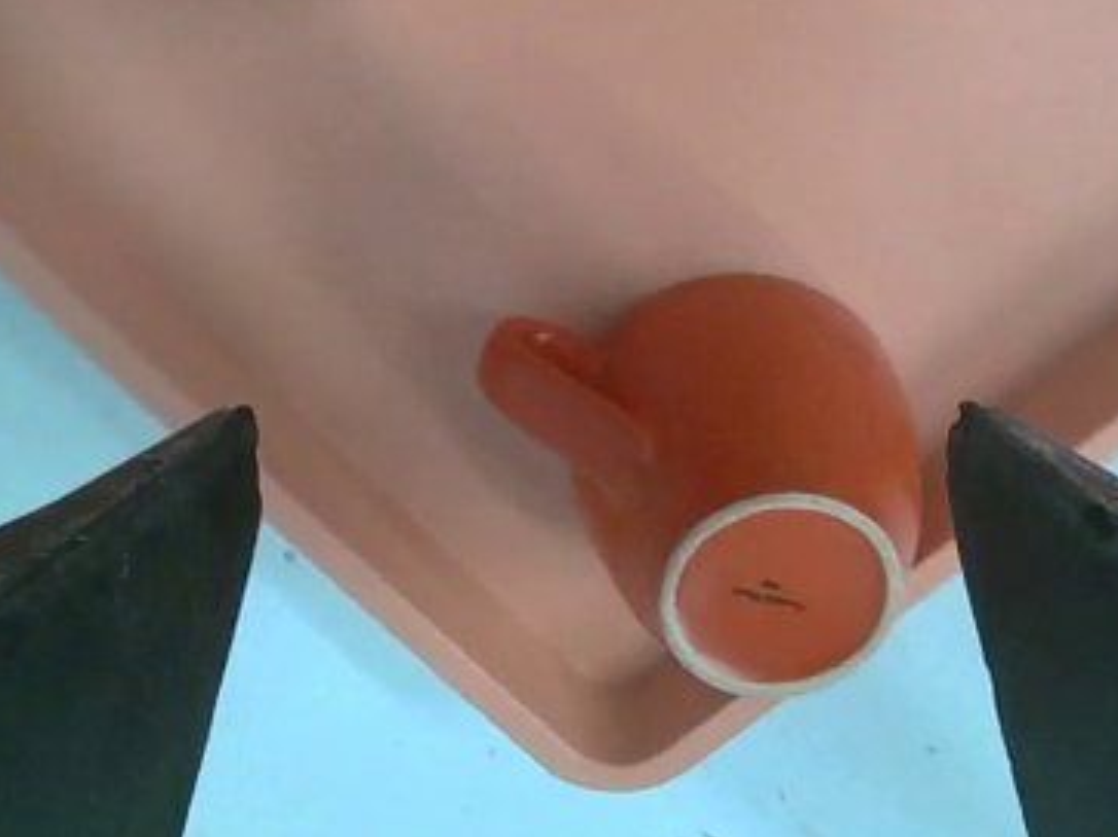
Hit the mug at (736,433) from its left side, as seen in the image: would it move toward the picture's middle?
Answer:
no
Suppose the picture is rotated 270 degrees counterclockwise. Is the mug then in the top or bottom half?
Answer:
bottom
